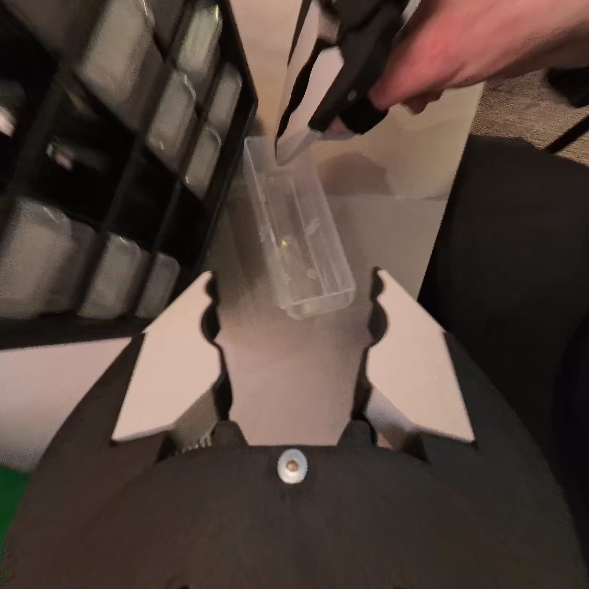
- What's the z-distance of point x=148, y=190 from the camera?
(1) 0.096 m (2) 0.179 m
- 2
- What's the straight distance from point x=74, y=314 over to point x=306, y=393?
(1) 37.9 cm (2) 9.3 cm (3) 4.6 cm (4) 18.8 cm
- 4
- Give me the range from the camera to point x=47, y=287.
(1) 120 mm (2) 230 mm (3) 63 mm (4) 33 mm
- 1
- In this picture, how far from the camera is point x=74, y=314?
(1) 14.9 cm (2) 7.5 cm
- 1
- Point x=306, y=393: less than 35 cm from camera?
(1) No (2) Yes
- 2
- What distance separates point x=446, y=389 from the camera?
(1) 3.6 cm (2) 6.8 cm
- 2
